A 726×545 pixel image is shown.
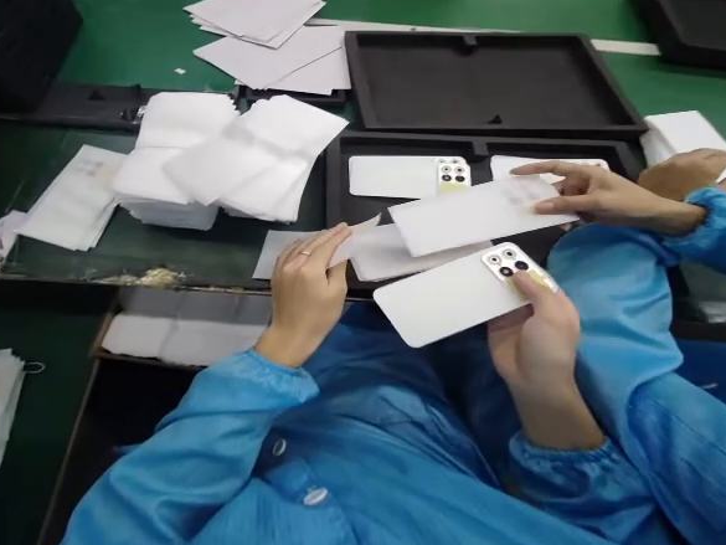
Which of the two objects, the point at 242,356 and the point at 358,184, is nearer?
the point at 242,356

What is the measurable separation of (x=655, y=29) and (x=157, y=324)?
1.188 m

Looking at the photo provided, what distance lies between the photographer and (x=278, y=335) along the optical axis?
0.399 metres

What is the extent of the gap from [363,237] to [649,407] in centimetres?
33.0

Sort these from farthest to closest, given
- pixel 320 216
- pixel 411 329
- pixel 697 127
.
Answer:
pixel 697 127 > pixel 320 216 > pixel 411 329

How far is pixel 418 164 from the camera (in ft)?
1.769

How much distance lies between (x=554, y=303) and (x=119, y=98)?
649mm

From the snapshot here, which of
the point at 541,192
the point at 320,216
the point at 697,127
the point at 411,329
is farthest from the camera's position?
the point at 697,127

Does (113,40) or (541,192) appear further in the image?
(113,40)

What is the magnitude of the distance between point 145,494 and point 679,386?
1.520ft

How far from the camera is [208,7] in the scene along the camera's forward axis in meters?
0.577

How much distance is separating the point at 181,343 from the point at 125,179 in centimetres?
41.5

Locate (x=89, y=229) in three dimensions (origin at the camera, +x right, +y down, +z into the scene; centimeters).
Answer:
(-35.0, -7.0, 44.9)

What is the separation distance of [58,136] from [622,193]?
70.4 cm

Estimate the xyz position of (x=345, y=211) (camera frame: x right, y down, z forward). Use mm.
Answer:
(-23, -104, 498)

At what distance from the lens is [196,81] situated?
0.533m

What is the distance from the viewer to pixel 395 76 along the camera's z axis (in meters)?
0.580

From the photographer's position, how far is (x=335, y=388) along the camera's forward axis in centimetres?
60.3

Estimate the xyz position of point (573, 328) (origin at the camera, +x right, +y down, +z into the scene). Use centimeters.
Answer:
(16.8, 5.8, 36.8)

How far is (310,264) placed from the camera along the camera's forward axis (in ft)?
1.283

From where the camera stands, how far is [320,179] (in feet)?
1.655

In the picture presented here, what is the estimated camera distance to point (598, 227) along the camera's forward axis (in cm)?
50.5

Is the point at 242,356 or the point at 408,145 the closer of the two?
the point at 242,356
